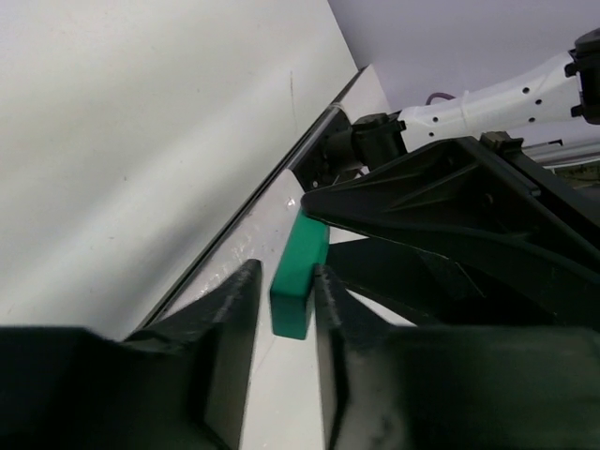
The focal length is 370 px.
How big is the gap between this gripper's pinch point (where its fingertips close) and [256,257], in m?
0.321

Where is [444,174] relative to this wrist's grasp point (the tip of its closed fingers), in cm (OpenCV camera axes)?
(7.6, -4.2, 2.7)

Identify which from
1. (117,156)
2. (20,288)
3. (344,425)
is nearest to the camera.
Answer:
(344,425)

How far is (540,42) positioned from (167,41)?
1.993ft

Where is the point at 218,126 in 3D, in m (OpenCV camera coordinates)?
(-0.099, -0.125, 0.450)

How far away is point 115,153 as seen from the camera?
1.145 feet

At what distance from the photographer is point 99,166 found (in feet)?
1.103

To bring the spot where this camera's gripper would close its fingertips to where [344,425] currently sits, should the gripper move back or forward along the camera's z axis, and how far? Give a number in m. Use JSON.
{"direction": "back", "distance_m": 0.087}

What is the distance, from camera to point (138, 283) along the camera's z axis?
1.155 ft

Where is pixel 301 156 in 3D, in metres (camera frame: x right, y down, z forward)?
(0.002, -0.109, 0.555)

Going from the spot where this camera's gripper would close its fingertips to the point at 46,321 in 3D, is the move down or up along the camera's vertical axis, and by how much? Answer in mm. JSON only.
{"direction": "down", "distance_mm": 58}

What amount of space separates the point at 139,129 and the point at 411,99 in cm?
60.1

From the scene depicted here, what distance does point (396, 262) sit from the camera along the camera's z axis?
18.9 cm

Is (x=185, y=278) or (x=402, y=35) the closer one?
(x=185, y=278)

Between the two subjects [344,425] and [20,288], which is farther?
[20,288]

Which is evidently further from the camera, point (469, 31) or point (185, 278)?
point (469, 31)

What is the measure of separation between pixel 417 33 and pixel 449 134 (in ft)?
1.118

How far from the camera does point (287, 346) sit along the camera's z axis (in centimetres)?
50.1

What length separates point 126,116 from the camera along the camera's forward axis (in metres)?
0.361

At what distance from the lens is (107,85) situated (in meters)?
0.350

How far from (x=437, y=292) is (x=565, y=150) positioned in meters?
0.716

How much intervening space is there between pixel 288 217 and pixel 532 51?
0.526 metres

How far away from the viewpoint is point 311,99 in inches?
24.00

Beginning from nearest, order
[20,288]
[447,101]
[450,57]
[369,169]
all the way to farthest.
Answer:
1. [20,288]
2. [447,101]
3. [369,169]
4. [450,57]

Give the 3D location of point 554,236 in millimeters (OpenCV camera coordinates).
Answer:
(88, 3, 125)

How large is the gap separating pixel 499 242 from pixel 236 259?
13.67 inches

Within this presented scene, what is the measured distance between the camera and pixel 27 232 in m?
0.288
